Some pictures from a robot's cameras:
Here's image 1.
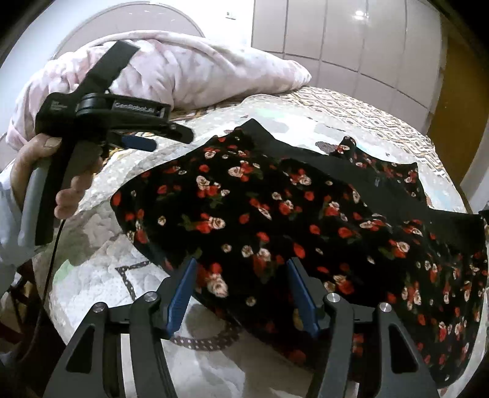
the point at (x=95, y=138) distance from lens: 11.5 cm
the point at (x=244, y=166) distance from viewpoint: 20.8 cm
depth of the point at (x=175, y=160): 20.9 cm
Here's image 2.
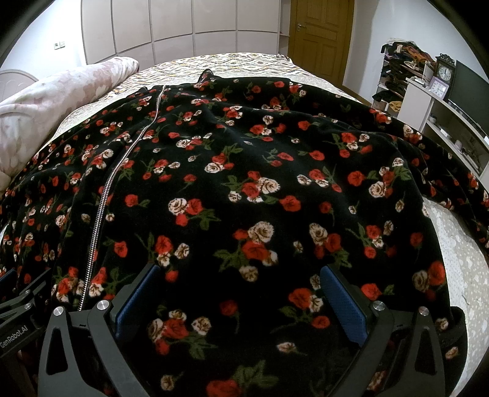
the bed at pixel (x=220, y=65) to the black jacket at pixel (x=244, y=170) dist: 75.9 cm
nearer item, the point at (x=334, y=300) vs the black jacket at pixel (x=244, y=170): the point at (x=334, y=300)
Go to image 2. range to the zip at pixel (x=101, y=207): 12.6 cm
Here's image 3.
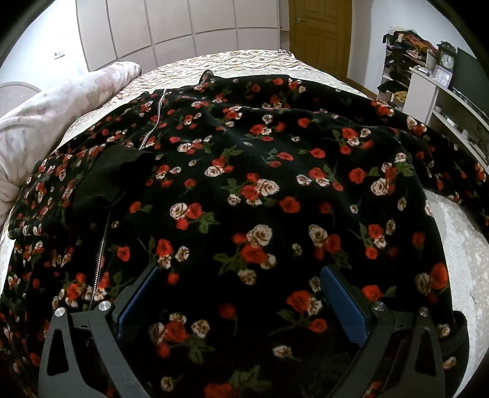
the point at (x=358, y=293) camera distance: 7.2 cm
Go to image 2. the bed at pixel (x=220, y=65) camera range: 62.6 cm
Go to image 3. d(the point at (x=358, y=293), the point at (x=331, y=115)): 17.4 cm
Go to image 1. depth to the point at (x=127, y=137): 20.0 cm
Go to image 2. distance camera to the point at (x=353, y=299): 6.6 cm
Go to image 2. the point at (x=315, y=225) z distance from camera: 12.0 cm
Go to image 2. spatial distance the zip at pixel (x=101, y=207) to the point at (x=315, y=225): 16.8 cm
